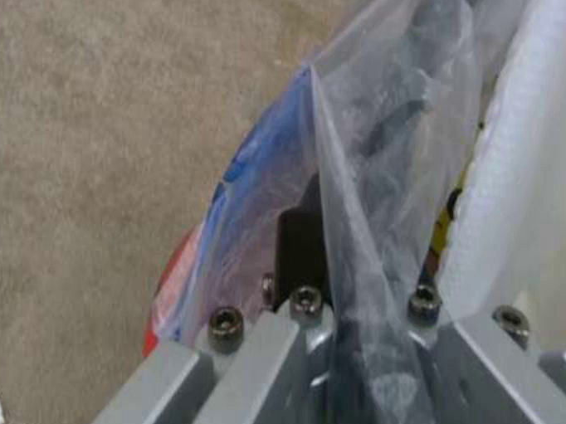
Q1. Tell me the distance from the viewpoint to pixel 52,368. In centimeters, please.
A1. 42.1 centimeters

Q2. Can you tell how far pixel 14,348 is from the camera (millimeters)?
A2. 417 millimeters

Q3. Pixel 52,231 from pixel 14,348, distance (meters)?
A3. 0.101 meters

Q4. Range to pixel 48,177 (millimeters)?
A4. 490 millimeters

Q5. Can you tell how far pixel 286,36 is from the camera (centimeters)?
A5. 70.5 centimeters

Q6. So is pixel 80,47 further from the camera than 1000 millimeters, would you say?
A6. nope

